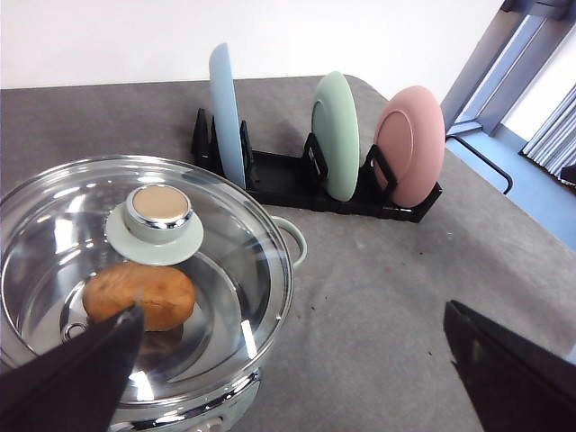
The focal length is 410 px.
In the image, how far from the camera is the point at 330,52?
1054 mm

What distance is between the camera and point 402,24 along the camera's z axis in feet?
3.81

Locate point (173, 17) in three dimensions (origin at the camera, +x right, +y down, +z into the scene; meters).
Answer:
(-0.223, -0.349, 0.726)

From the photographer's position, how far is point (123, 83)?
0.75 m

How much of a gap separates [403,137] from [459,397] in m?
0.38

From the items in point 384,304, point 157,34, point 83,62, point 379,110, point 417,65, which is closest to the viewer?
point 384,304

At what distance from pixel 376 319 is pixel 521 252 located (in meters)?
0.41

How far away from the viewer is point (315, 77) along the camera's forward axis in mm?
1064

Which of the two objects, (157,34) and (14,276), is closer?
(14,276)

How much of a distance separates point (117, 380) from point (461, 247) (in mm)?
726

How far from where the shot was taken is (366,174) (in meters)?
0.77

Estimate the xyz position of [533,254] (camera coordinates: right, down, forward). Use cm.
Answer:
(45.5, 7.6, 80.2)

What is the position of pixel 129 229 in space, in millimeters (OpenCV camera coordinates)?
(-125, 11, 300)

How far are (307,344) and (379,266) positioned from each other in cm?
19.5

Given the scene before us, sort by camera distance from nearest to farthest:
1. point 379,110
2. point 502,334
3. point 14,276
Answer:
point 502,334 → point 14,276 → point 379,110

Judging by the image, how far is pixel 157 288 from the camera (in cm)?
35.5

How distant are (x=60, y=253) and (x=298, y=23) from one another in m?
0.74

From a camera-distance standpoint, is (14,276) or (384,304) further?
(384,304)

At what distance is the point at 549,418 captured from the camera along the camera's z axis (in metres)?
0.07

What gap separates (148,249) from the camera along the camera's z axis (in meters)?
0.30

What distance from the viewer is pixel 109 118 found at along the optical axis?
66.1 cm

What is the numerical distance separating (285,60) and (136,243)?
786 mm

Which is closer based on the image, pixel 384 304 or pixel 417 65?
pixel 384 304
